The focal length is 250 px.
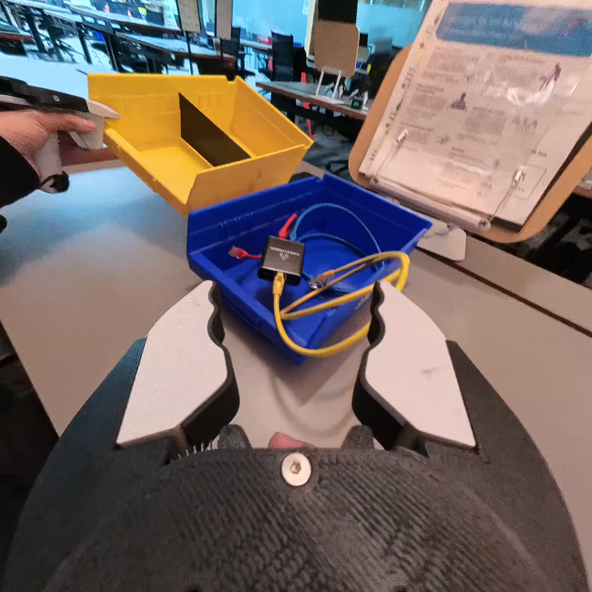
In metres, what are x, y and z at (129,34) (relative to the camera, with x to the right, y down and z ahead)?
(-1.854, -2.915, 2.764)

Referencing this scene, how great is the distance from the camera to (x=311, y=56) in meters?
4.809

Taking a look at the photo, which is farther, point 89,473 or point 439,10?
point 439,10

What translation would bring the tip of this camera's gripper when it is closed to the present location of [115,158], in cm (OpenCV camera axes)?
(-44.0, -32.5, 46.0)

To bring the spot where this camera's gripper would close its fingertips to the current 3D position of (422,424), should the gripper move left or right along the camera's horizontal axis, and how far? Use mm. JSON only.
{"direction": "right", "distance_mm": 31}

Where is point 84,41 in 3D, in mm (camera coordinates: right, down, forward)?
(-3177, -3825, 3727)

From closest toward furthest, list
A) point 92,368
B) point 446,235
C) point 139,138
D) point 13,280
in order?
1. point 92,368
2. point 13,280
3. point 139,138
4. point 446,235

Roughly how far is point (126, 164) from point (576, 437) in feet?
2.244

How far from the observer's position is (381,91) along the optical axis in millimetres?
449

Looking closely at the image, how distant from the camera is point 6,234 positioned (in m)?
0.368

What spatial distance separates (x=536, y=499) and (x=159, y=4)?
6.165 metres

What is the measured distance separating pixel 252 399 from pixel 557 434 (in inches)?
13.40

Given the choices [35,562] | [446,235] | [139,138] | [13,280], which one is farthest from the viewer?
[446,235]

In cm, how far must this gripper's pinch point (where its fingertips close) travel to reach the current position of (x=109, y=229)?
42.2

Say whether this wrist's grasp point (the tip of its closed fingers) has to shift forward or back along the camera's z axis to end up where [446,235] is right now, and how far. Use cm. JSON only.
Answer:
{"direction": "forward", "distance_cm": 42.9}

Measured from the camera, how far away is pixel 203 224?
312 millimetres

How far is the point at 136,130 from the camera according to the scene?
41.9cm

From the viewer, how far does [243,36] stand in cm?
497.7

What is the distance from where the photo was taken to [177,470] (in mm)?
49

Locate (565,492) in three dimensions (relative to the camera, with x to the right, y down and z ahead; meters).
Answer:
(0.258, 0.189, 0.238)

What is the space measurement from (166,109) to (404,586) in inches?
23.22

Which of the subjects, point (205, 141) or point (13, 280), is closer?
point (13, 280)

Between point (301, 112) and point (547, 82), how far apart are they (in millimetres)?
1976

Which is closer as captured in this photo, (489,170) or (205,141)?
(489,170)

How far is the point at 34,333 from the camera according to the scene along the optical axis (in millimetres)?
270

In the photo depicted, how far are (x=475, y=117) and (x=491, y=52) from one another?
8.8 centimetres

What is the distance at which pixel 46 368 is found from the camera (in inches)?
9.73
